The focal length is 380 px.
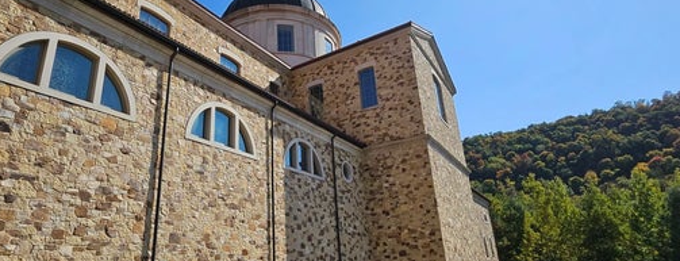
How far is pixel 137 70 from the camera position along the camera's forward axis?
22.7ft

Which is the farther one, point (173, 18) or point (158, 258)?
point (173, 18)

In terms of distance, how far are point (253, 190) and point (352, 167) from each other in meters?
5.43

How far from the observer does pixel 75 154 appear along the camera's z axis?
18.1ft

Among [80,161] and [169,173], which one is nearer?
[80,161]

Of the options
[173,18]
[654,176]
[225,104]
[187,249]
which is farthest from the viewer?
[654,176]

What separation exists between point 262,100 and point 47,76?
5.11 m

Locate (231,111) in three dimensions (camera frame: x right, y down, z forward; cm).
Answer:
(-261, -45, 894)

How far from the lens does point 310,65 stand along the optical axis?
55.0 ft

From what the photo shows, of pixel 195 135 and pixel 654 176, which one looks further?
pixel 654 176

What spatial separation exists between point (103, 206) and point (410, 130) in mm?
10444

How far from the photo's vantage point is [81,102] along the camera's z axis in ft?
19.0

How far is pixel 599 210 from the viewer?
24917 millimetres

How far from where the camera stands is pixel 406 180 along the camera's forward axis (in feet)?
44.6

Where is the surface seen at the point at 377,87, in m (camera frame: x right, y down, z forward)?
(1.40, -1.68, 15.15)

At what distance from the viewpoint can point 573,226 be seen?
85.2 feet

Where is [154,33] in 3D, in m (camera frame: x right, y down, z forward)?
(-3.61, -1.89, 7.18)

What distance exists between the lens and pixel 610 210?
82.8 ft

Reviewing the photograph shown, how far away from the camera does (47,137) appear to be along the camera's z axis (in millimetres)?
5235

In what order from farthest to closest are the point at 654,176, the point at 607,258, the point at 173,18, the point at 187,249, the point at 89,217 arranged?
1. the point at 654,176
2. the point at 607,258
3. the point at 173,18
4. the point at 187,249
5. the point at 89,217

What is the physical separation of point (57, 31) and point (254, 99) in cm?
470

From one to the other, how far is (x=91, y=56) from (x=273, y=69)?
10.2 metres

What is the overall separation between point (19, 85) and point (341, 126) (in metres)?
11.2
